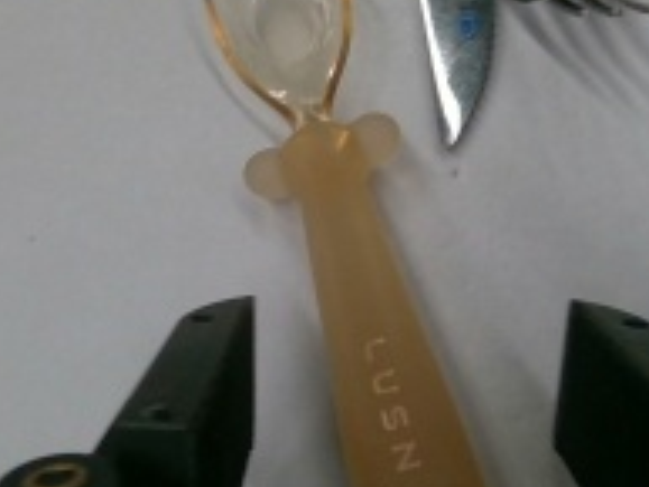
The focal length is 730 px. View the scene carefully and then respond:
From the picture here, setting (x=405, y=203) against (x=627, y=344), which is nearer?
(x=627, y=344)

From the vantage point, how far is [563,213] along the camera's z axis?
12.2 centimetres

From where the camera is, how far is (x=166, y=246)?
0.128 metres

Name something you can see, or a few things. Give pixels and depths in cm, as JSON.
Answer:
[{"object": "amber plastic spoon", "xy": [364, 317], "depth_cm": 11.0}]

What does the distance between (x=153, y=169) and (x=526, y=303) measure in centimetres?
7.1

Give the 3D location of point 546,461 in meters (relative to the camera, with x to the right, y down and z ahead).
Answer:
(0.032, 0.032, 0.104)

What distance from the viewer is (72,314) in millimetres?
125

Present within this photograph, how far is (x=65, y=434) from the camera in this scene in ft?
0.376

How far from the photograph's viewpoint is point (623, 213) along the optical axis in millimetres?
121

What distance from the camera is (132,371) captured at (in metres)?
0.118

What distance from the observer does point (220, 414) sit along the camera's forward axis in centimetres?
7.6

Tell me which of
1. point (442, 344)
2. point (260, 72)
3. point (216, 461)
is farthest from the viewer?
point (260, 72)

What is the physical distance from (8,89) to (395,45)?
0.254 feet

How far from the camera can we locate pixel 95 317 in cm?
12.4

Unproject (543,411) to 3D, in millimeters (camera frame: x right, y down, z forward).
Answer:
(33, 25, 107)

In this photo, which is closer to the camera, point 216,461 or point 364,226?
point 216,461

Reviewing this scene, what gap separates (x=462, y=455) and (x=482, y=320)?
0.078 feet

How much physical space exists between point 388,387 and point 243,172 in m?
0.047
